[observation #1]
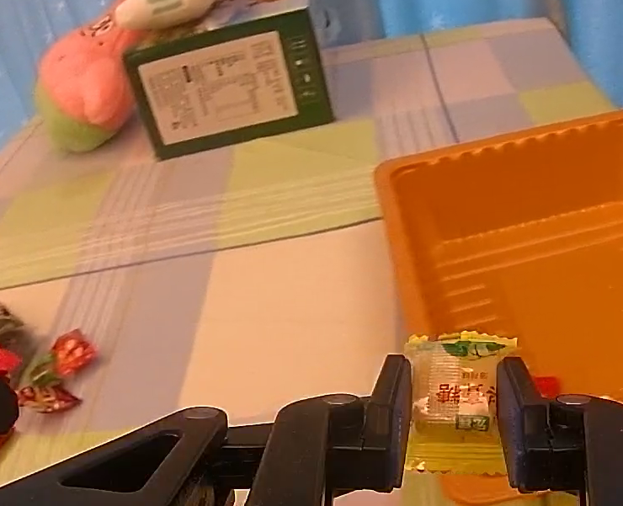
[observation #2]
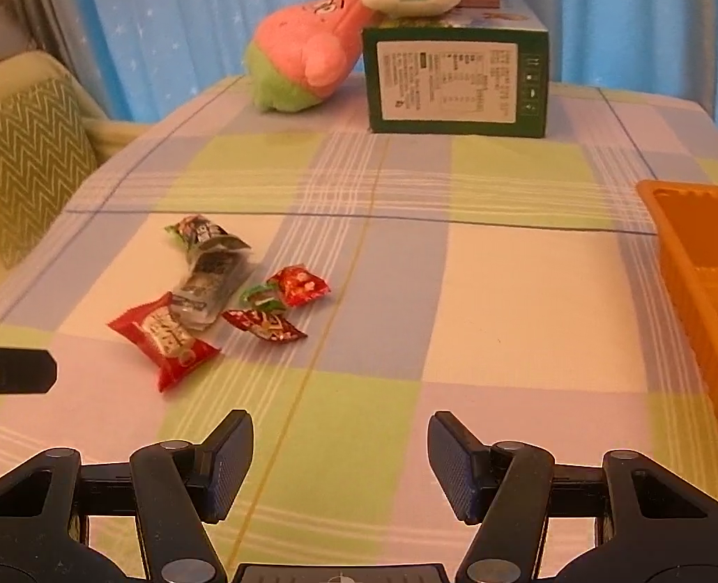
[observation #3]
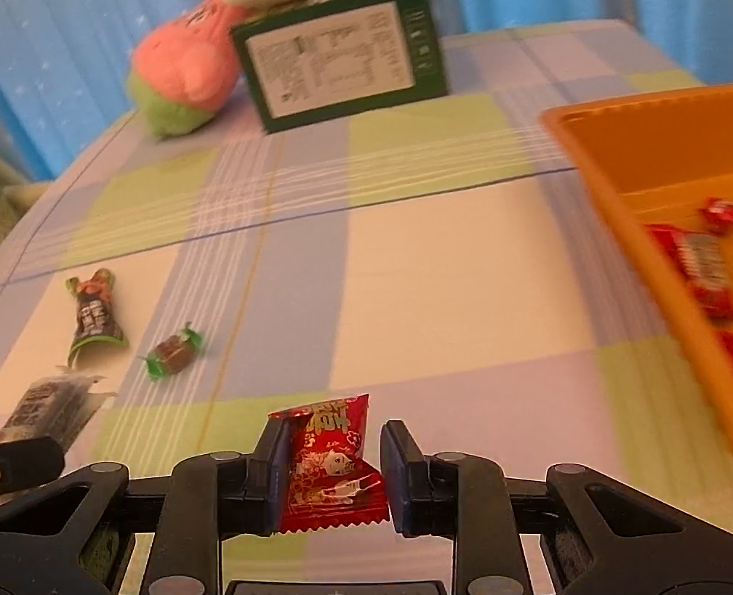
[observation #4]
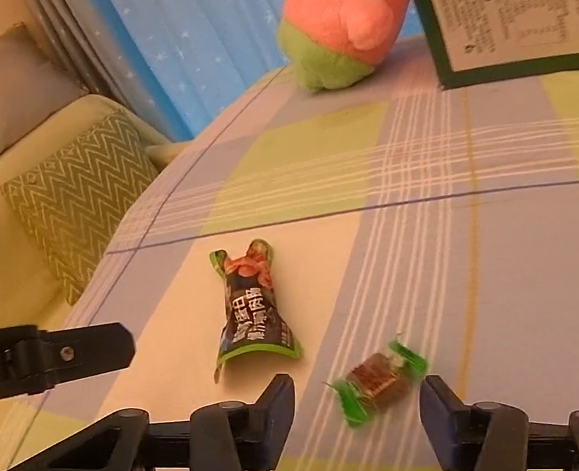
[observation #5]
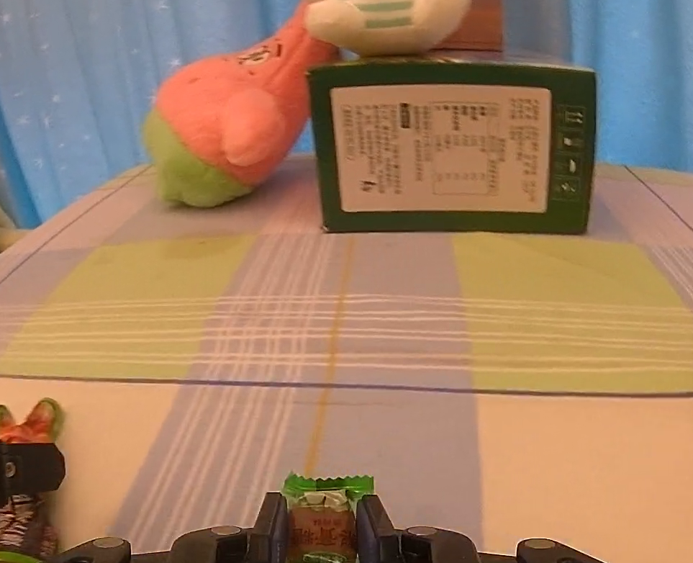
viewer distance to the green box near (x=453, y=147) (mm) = 370
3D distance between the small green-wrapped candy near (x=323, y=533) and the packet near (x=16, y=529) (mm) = 133
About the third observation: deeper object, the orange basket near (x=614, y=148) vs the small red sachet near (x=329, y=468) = orange basket
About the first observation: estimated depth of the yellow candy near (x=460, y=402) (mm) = 126
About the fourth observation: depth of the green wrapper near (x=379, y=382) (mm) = 184
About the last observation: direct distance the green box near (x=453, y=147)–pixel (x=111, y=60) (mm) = 801
